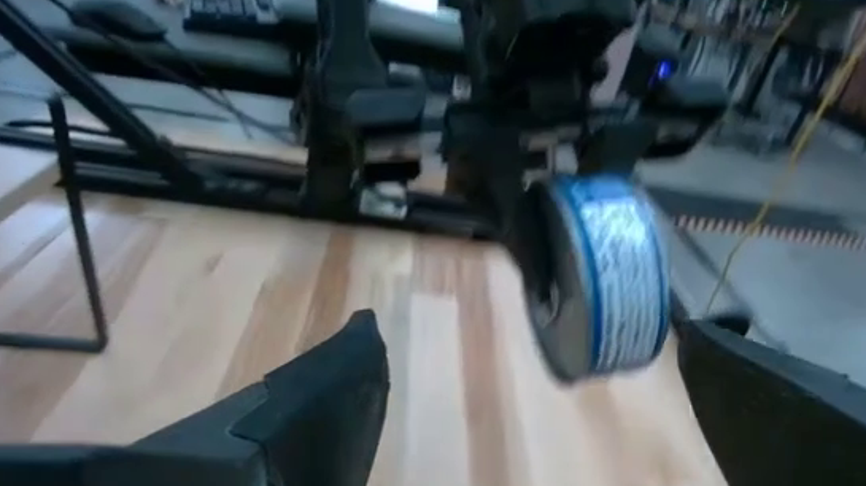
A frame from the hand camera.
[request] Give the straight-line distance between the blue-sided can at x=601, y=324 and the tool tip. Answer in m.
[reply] 0.073 metres
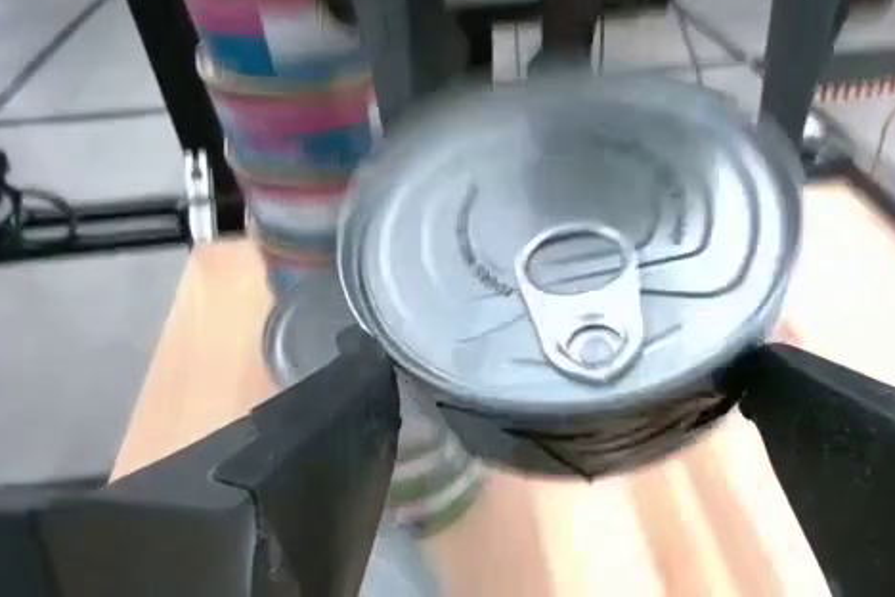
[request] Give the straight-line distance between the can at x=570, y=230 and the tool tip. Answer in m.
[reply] 0.023 metres
